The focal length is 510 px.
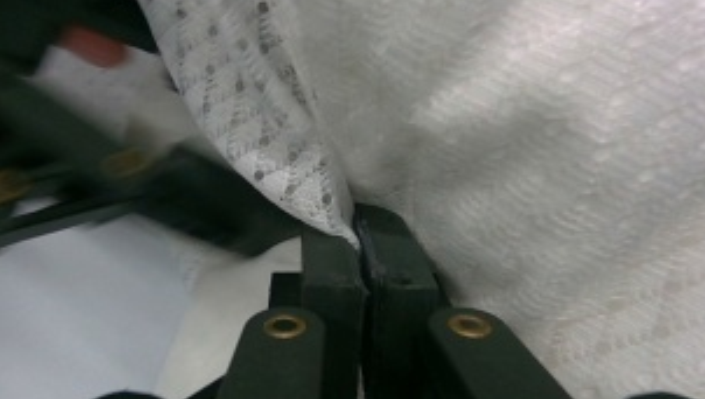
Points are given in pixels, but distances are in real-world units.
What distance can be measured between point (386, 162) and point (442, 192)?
0.044ft

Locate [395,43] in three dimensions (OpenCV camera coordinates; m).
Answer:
(0.008, -0.031, 0.104)

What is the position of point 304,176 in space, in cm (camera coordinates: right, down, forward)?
(-1.0, -0.5, 10.6)

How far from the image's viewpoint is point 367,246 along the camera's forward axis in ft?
0.317

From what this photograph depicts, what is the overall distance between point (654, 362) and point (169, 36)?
111 millimetres

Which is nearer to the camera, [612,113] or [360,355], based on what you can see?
[360,355]

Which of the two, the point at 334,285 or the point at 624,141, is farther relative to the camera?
the point at 624,141

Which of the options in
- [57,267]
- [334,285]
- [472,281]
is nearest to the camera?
[334,285]

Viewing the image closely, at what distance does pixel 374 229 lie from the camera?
10.1 cm

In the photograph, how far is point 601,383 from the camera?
0.102 m

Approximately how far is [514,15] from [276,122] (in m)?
0.049

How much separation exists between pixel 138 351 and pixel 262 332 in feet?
0.409

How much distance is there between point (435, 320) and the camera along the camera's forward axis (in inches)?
2.96

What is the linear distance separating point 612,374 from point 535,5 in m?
0.072

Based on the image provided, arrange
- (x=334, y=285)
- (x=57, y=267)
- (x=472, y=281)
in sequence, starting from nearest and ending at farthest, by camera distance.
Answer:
(x=334, y=285)
(x=472, y=281)
(x=57, y=267)

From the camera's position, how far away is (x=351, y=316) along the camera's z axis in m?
0.080

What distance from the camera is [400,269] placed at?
0.084m

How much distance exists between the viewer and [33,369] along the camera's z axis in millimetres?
163

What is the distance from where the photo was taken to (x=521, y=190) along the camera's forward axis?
102 mm

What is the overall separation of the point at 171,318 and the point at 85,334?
0.031 meters

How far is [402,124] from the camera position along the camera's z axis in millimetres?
106

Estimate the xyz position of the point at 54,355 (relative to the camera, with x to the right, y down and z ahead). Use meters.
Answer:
(-0.104, 0.055, 0.166)

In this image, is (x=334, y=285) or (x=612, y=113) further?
(x=612, y=113)
